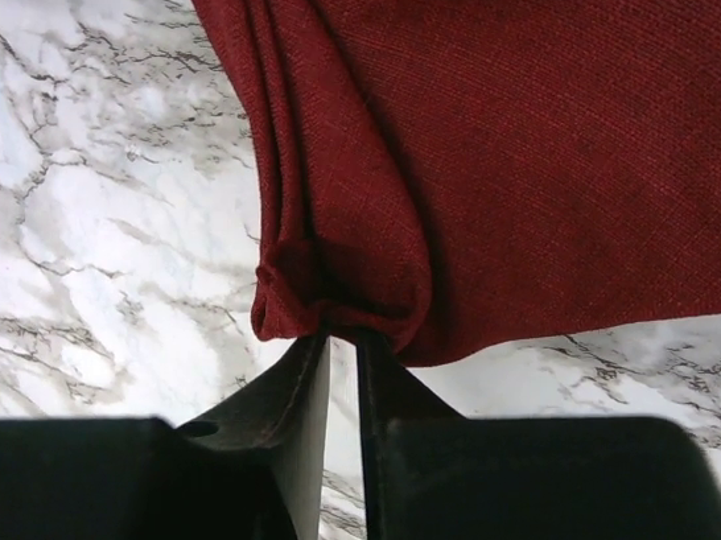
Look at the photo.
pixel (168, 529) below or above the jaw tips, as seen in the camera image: Below.
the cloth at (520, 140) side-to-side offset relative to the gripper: Right 1.7in.
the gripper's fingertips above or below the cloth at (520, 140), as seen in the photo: Below.
